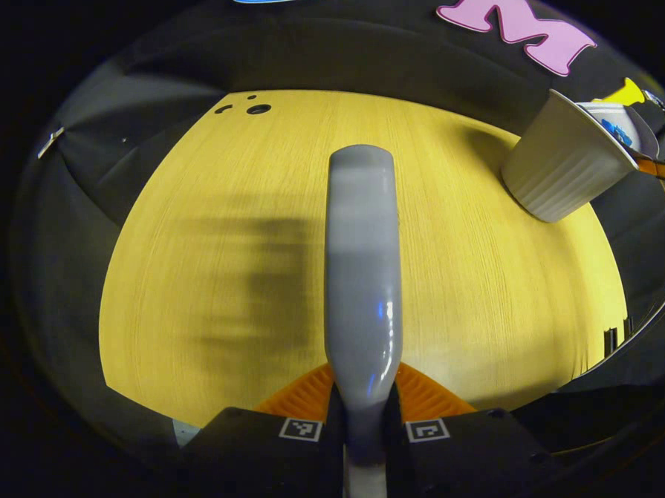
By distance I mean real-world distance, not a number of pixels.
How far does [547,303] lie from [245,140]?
1.996 feet

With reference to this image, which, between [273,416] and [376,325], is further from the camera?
[376,325]

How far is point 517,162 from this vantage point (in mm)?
316

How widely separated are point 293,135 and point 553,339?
0.602 meters

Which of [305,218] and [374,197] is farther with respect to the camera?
[305,218]

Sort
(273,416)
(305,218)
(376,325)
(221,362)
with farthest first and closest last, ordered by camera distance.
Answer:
(305,218)
(221,362)
(376,325)
(273,416)

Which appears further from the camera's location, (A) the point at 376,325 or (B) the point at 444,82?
(B) the point at 444,82

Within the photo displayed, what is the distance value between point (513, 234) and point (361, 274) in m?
0.362

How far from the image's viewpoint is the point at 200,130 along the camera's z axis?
0.378 metres

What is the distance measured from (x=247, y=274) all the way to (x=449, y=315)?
24.7cm

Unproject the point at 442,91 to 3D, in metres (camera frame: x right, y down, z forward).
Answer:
(0.245, -0.440, 0.409)

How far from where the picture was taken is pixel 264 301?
0.248 m

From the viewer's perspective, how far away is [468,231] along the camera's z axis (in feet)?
1.016

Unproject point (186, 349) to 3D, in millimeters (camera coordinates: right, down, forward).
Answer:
(-172, 126, 213)

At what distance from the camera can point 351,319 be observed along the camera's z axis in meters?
0.099

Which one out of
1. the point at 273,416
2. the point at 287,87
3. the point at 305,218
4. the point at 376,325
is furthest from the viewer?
the point at 287,87

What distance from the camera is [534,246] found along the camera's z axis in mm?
308

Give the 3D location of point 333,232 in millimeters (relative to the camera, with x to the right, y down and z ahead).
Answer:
(0, -9, 112)

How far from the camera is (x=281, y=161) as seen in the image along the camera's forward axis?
34.3cm

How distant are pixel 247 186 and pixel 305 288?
186 millimetres

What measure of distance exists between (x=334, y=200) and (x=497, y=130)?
0.686 meters

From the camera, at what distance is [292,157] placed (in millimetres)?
348

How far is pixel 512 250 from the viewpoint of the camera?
30.1 centimetres
